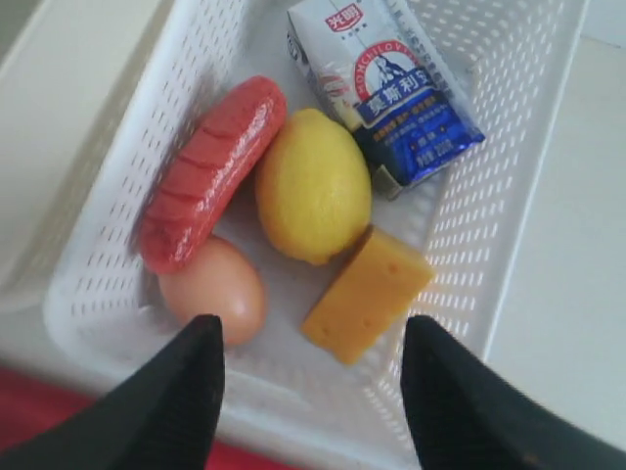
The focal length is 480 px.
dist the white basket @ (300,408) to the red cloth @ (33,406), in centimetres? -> 13.1
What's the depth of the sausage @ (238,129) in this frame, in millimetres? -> 202
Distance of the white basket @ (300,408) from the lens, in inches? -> 7.2
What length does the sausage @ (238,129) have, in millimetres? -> 92
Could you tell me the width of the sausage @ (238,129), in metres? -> 0.027
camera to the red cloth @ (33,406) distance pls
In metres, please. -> 0.223
